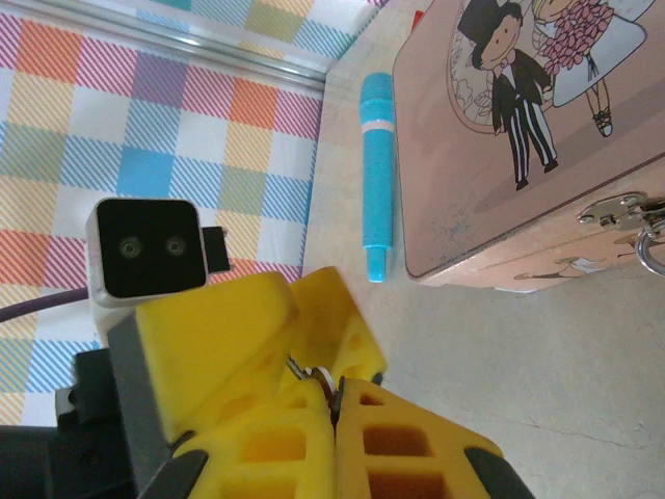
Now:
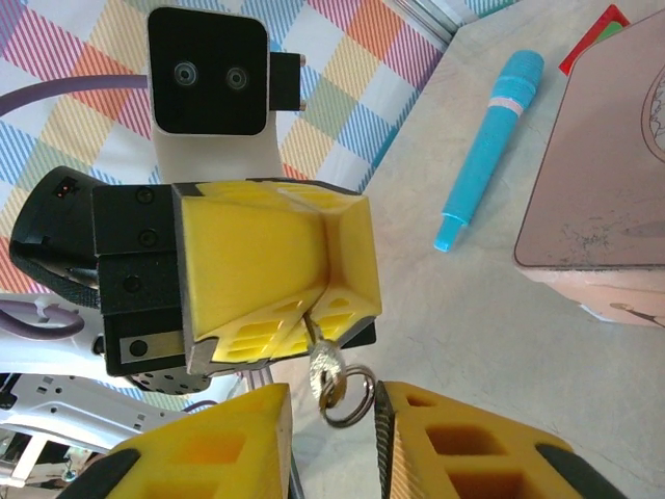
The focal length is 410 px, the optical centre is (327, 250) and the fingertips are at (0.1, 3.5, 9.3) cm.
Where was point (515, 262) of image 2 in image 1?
[410, 276]
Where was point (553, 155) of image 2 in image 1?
[404, 160]
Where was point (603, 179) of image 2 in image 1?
[444, 167]
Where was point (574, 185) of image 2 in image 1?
[426, 182]
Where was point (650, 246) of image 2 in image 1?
[497, 215]
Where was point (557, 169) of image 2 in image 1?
[411, 173]
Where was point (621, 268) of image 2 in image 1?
[484, 247]
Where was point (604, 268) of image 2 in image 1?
[472, 253]
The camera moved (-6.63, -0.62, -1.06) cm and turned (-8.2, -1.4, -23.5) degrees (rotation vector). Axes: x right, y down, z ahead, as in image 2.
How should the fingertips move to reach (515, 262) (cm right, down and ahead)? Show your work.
In image 1: (410, 276)
Lens distortion: small
Corrected for the turn = (410, 276) rotated by (8.2, 1.4, 23.5) degrees = (414, 252)
Shift in x = 414 - 515 = -101 px
Pixels from centre = 414 - 327 = 87 px
Depth = (focal length · move right - pixels from centre · move ahead) / shift = (410 · (-6.63) - 87 · (-1.06)) / (-101) = (-2718.3 - (-92.22)) / (-101) = -2626.08 / (-101) = 26.0 cm
Right of the camera = (x - centre x) · depth / focal length = (515 - 327) · 26.0 / 410 = 11.9 cm
Down from the camera = (y - centre y) · depth / focal length = (262 - 250) · 26.0 / 410 = 0.8 cm
From the fingertips = (right, down, depth) - fingertips = (11.9, 0.8, 26.0) - (0.1, 3.5, 9.3) = (11.8, -2.7, 16.7) cm
Between the fingers? no
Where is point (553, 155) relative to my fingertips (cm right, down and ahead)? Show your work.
In image 1: (404, 160)
Lens distortion: small
Corrected for the turn = (404, 160) rotated by (8.2, 1.4, 23.5) degrees = (460, 140)
Shift in x = 460 - 553 = -93 px
Pixels from centre = 460 - 327 = 133 px
Depth = (focal length · move right - pixels from centre · move ahead) / shift = (410 · (-6.63) - 133 · (-1.06)) / (-93) = (-2718.3 - (-140.98)) / (-93) = -2577.32 / (-93) = 27.7 cm
Right of the camera ≈ 15.4 cm
Down from the camera ≈ -6.5 cm
From the fingertips = (right, down, depth) - fingertips = (15.4, -6.5, 27.7) - (0.1, 3.5, 9.3) = (15.3, -10.0, 18.4) cm
Between the fingers? no
